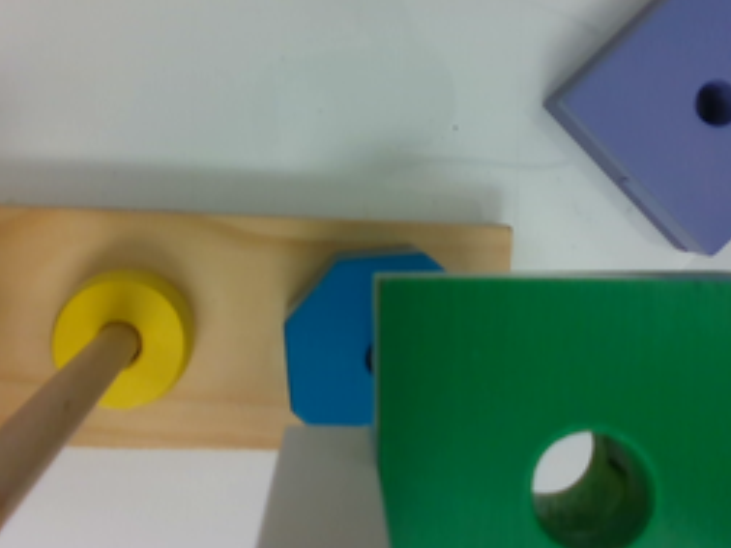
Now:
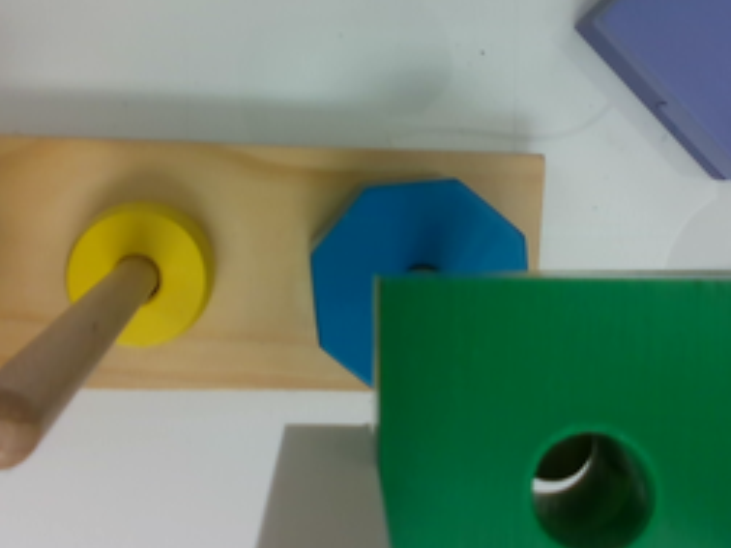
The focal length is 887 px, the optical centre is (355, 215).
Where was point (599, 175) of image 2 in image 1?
[567, 245]
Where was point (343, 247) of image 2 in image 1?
[315, 317]
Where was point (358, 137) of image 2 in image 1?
[336, 207]
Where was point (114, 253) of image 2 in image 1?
[98, 320]
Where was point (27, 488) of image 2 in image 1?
[13, 542]
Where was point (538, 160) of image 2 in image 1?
[506, 232]
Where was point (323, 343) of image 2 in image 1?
[294, 407]
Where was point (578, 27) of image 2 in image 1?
[546, 105]
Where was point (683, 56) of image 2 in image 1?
[643, 136]
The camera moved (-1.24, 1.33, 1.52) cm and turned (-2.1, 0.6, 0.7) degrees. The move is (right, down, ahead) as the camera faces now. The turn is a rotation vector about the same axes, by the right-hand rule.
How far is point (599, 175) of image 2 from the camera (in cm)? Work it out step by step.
In image 1: (567, 245)
Lens distortion: small
Corrected for the turn = (567, 245) rotated by (2.1, -0.6, -0.7) degrees = (557, 210)
Disparity in x = 557 - 599 = -42 px
Pixels from centre = 557 - 355 = 202 px
Depth = (focal length * move right - pixels from centre * move ahead) / disparity = (887 * (-1.24) - 202 * 1.52) / (-42) = (-1099.88 - 307.04) / (-42) = -1406.92 / (-42) = 33.5 cm
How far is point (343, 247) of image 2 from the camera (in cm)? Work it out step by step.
In image 1: (315, 317)
Lens distortion: small
Corrected for the turn = (315, 317) rotated by (2.1, -0.6, -0.7) degrees = (307, 285)
Disparity in y = 285 - 247 = 38 px
Pixels from centre = 285 - 215 = 70 px
Depth = (focal length * move down - pixels from centre * move ahead) / disparity = (887 * 1.33 - 70 * 1.52) / 38 = (1179.71 - 106.4) / 38 = 1073.31 / 38 = 28.2 cm
